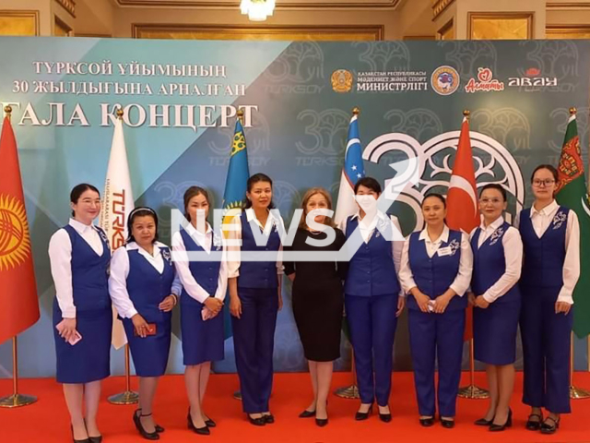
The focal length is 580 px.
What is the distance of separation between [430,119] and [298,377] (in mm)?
2303

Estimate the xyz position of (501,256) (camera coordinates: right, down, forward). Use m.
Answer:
(1.20, 0.20, 3.36)

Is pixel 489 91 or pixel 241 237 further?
pixel 489 91

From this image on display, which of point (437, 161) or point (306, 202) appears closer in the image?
point (306, 202)

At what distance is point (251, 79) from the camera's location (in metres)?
4.57

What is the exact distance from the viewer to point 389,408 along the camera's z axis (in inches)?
149

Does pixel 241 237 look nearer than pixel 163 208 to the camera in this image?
Yes

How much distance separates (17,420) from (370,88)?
11.3ft

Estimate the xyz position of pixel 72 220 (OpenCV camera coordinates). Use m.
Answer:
(-1.23, -0.01, 3.19)

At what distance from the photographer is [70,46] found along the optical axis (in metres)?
4.43

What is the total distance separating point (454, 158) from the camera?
4.59 metres

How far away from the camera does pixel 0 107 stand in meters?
4.41

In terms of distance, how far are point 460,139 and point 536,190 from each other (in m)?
1.01

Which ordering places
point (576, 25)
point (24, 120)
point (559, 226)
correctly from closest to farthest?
point (559, 226) < point (24, 120) < point (576, 25)

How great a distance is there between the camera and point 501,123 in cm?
464

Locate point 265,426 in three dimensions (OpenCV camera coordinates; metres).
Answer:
(-0.18, 1.25, 3.51)

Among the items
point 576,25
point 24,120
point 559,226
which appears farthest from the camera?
point 576,25

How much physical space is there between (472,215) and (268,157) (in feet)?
5.34

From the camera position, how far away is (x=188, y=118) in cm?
454

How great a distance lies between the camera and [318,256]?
3496mm

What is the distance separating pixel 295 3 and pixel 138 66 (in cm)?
369

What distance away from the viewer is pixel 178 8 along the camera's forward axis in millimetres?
7633

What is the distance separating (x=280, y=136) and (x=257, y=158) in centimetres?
26
